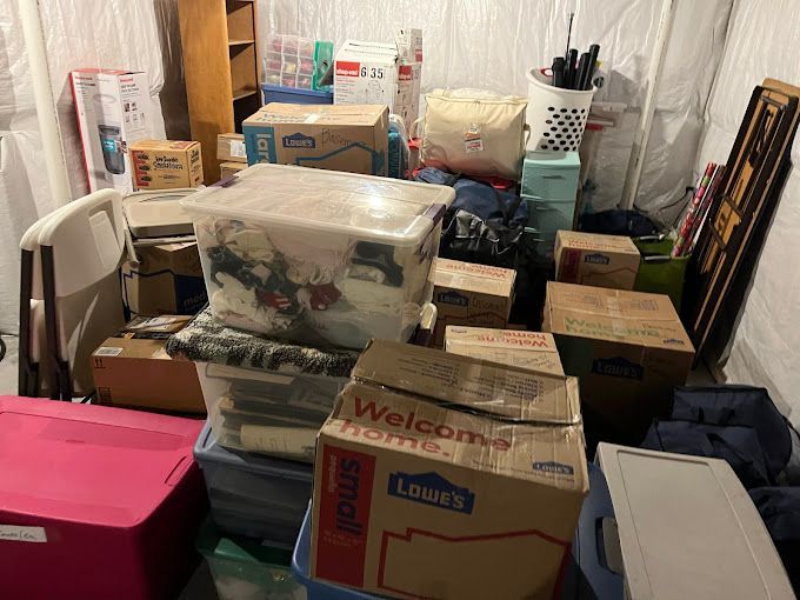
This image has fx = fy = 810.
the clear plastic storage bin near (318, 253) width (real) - 0.47 meters.
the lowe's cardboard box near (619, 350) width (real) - 0.51 meters.
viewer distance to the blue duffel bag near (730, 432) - 2.03 meters.
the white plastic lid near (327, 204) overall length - 0.54 meters.
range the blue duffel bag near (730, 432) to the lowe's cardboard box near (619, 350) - 0.43 meters.
